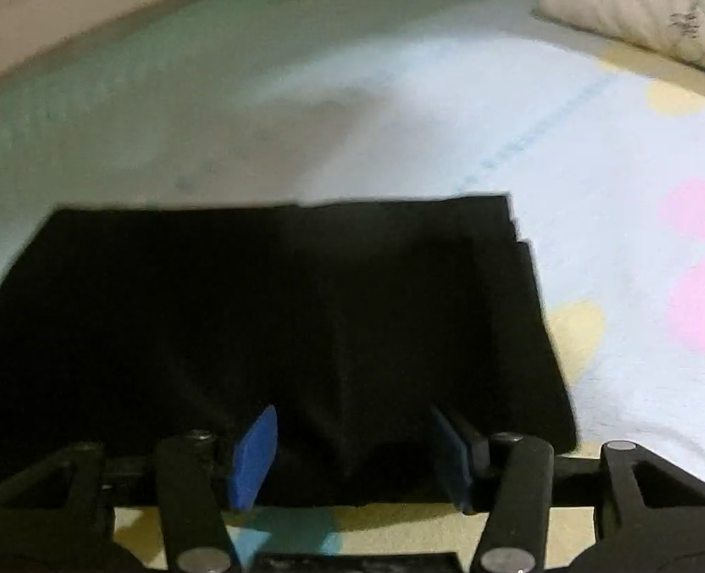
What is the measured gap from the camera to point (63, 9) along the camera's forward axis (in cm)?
48.2

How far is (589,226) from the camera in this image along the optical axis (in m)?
0.272

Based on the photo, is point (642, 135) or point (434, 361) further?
point (642, 135)

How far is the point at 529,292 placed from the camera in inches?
8.79

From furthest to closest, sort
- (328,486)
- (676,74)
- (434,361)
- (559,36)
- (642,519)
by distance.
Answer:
(559,36) > (676,74) > (434,361) > (328,486) > (642,519)

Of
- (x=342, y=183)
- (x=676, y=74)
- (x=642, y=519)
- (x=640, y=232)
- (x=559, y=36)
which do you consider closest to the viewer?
(x=642, y=519)

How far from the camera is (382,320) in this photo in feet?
0.722

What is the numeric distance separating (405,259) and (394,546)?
130mm

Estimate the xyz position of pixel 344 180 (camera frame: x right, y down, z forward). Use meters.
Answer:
(-0.005, -0.067, 0.324)

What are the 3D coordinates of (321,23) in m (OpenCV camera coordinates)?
(-0.036, -0.308, 0.550)

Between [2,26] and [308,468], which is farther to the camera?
[2,26]

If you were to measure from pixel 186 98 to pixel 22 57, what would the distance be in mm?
260

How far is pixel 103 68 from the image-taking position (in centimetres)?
51.9

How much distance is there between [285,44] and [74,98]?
0.241m

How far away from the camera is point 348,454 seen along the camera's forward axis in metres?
0.180

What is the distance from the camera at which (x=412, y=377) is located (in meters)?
0.200

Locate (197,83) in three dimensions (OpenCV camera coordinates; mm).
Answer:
(-152, -199, 463)

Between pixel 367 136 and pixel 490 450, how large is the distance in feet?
0.980

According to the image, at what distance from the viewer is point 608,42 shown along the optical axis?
0.479 m

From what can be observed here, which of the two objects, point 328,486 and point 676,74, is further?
point 676,74

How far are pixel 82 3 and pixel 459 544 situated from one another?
0.657m

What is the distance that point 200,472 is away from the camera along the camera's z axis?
78 millimetres

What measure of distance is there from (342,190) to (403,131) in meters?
0.081
